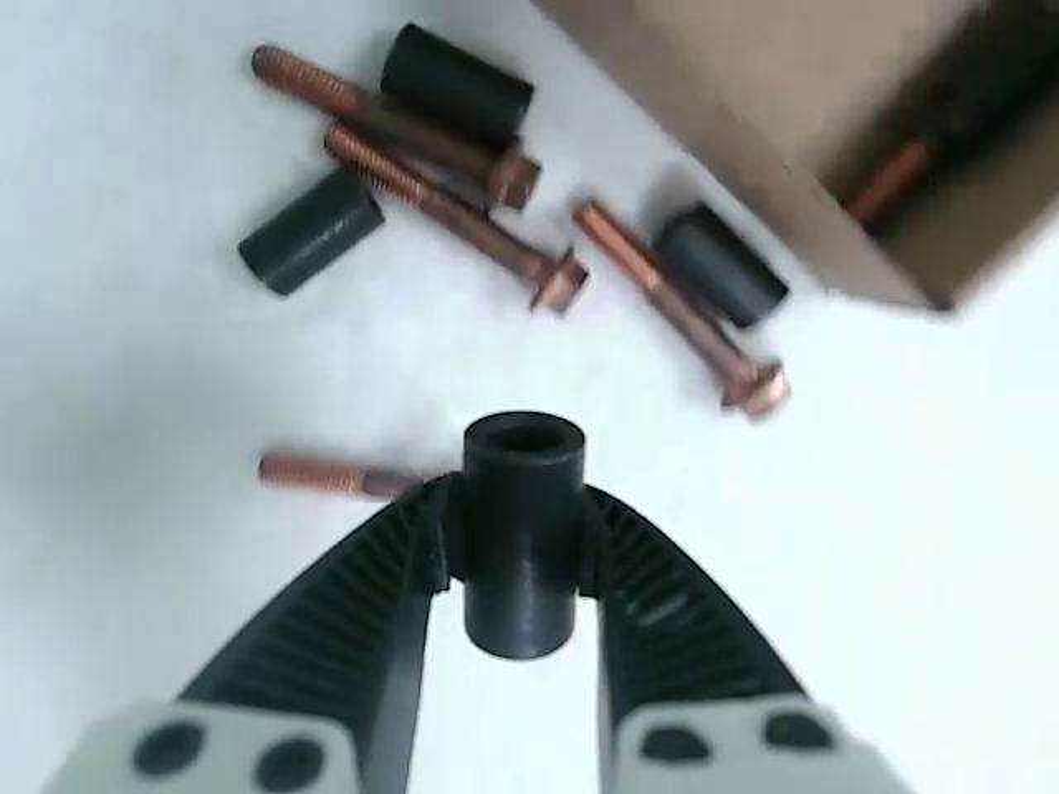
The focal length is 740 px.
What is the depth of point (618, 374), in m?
0.205
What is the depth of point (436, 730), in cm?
23.0
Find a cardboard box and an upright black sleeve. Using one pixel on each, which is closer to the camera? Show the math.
Cardboard box: pixel (778, 116), depth ≈ 18.8 cm
Upright black sleeve: pixel (522, 536), depth ≈ 12.3 cm
Comparison: 12.3 < 18.8
Closer to the camera: upright black sleeve
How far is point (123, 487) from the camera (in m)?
0.211
